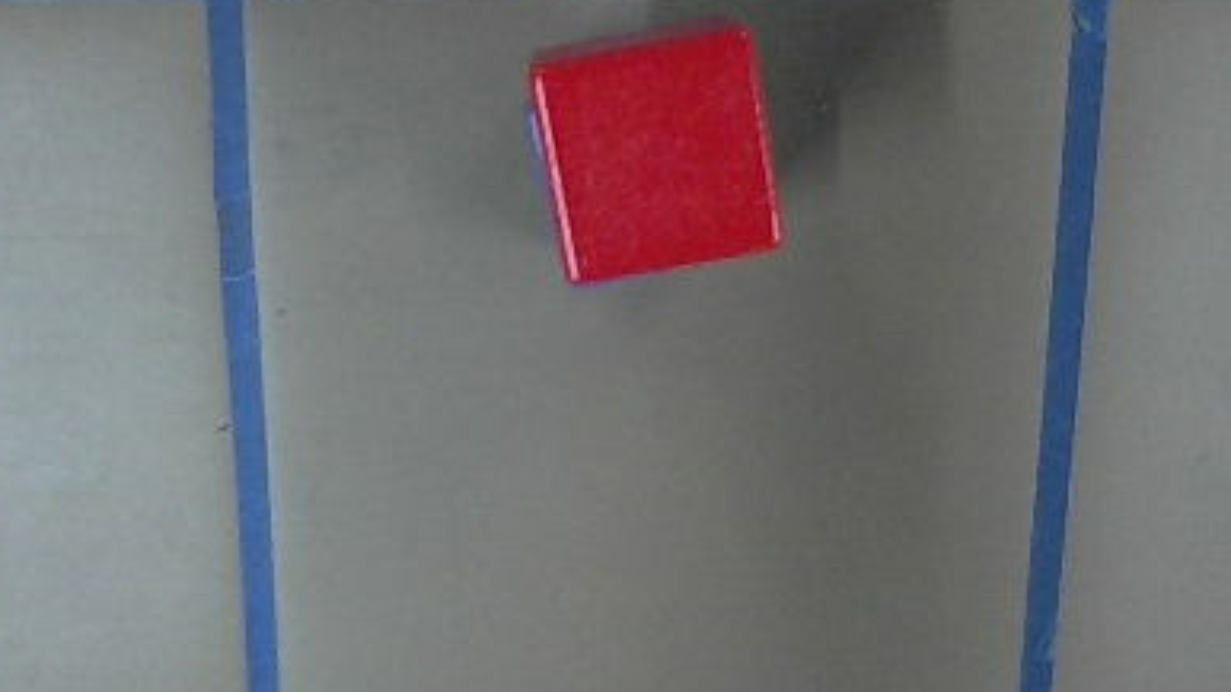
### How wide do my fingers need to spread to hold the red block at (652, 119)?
Around 5.5 cm, I'd say.

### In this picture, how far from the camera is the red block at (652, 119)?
It's roughly 36.5 cm from the lens.

